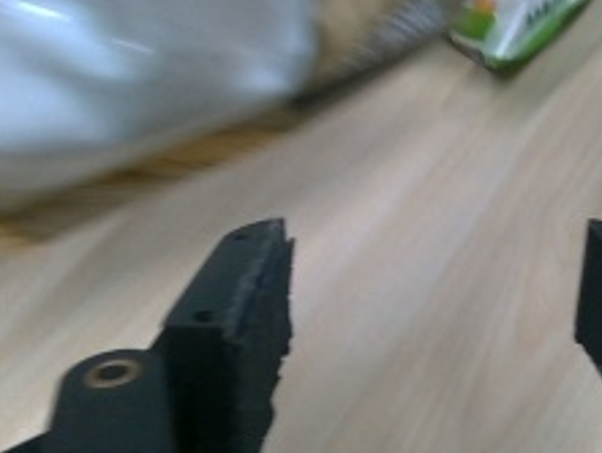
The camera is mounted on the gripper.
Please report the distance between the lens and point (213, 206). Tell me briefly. About 23.9 cm.
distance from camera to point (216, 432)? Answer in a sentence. That's 7.4 cm.
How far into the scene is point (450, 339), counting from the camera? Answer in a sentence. It's 18.7 cm away.
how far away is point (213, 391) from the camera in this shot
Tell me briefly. Approximately 7.2 cm.
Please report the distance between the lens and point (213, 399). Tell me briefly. Depth: 7.2 cm.
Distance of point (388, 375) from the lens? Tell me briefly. Maybe 18.2 cm.
